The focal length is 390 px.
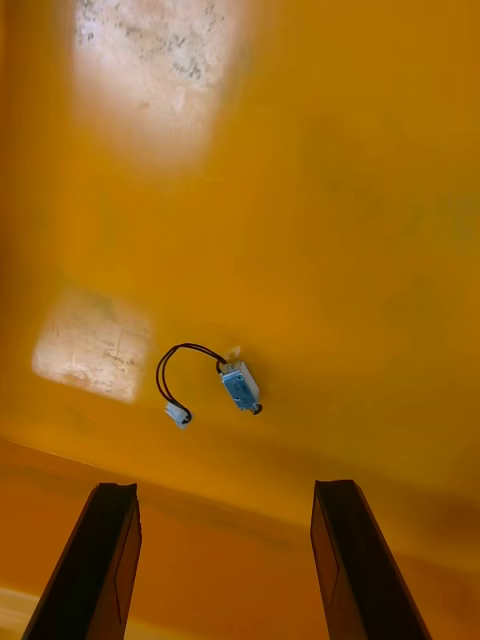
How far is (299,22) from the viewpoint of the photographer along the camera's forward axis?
0.129 meters

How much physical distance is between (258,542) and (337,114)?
0.691ft

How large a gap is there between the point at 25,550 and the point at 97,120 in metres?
0.186

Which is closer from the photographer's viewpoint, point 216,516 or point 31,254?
point 31,254

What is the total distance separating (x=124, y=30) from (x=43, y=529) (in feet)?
0.700

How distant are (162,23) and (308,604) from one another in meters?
0.257

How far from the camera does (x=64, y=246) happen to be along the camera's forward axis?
166 mm

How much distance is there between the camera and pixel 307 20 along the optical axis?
0.129 metres

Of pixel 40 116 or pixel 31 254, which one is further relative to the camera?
pixel 31 254

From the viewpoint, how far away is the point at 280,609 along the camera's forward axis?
0.185m

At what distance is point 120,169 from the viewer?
5.98 inches

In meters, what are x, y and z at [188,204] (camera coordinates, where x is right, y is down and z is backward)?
(-0.017, -0.042, -0.156)

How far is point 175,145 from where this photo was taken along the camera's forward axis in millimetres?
147

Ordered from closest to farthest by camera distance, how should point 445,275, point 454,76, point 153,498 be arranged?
point 454,76 < point 445,275 < point 153,498

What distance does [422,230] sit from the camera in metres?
0.154

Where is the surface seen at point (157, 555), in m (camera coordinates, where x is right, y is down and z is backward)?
(-0.036, 0.120, -0.190)

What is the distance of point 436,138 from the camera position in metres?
0.141
